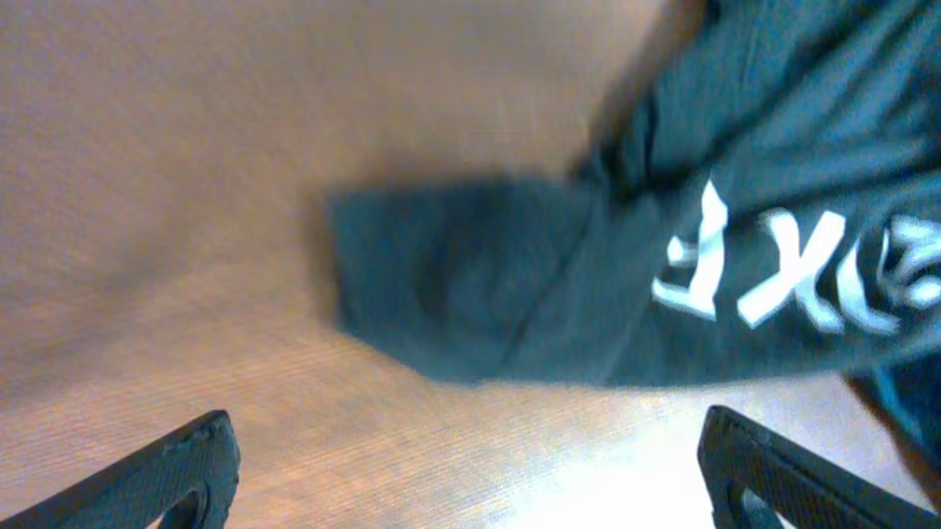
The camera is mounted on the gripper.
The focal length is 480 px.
Projected onto the approach axis, the distance from the fingertips to the black garment at <510, 281> comes to 15.5 centimetres.
The lateral shift required before the jaws line up with the black garment at <510, 281> is 2.1 centimetres to the right.
